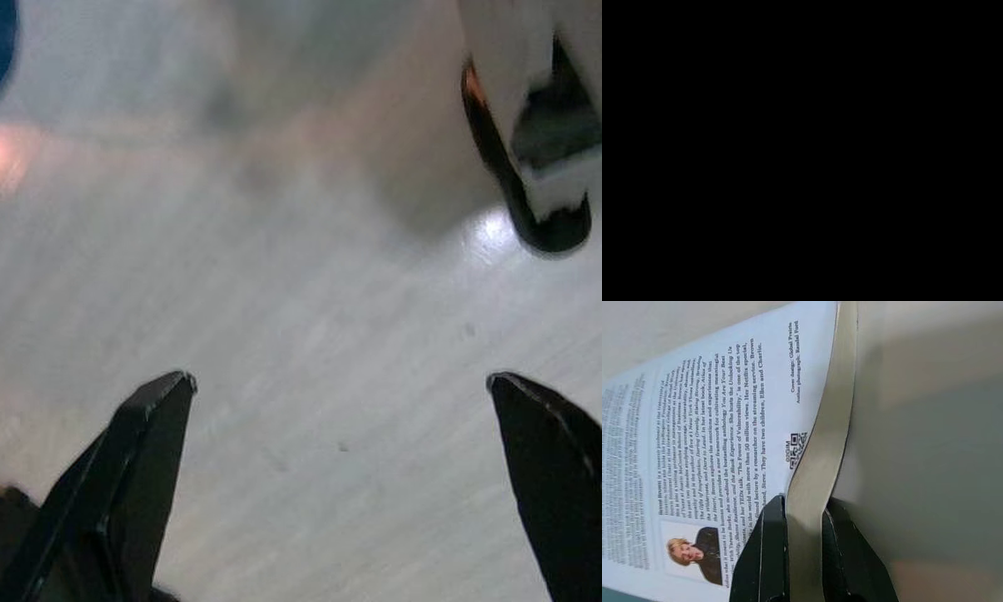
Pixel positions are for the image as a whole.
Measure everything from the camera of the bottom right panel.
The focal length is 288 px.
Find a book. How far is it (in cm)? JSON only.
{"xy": [700, 443], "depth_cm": 11.5}
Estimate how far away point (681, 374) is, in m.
0.123
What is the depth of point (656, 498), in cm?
13.0
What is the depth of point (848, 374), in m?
0.093
